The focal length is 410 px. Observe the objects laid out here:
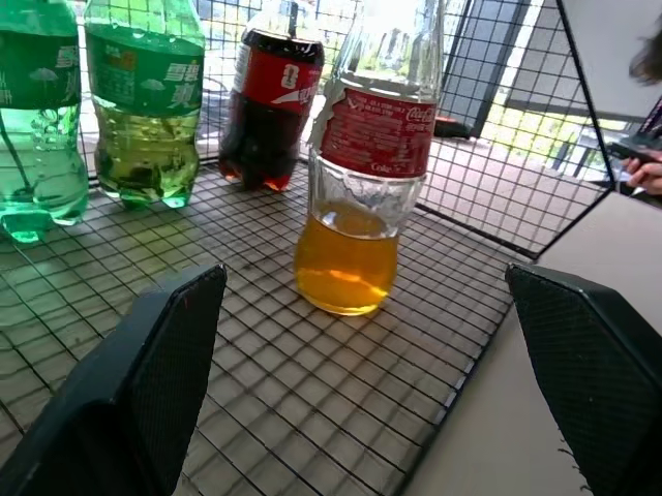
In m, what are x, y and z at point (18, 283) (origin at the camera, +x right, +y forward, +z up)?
(-0.143, 0.185, -0.017)

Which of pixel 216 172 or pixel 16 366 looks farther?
pixel 216 172

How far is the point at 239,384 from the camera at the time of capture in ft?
0.539

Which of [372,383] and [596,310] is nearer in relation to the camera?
[596,310]

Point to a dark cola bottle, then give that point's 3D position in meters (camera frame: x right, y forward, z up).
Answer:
[272, 98], at (-0.041, 0.292, 0.107)

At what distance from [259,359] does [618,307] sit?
141 millimetres

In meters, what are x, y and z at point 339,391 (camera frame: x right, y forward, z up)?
(0.004, 0.172, -0.061)

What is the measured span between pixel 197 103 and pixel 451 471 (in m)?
0.235

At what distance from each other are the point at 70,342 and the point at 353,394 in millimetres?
118

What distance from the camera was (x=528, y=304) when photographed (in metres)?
0.093

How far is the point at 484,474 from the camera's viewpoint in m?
0.150

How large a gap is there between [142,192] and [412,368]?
193 mm

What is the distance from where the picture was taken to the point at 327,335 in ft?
0.663

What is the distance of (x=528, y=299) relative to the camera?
0.093 metres

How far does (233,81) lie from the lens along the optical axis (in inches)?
11.91

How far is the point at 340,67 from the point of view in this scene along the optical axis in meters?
0.179

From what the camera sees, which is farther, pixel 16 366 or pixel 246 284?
pixel 246 284

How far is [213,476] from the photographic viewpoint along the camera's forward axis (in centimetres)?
13.0
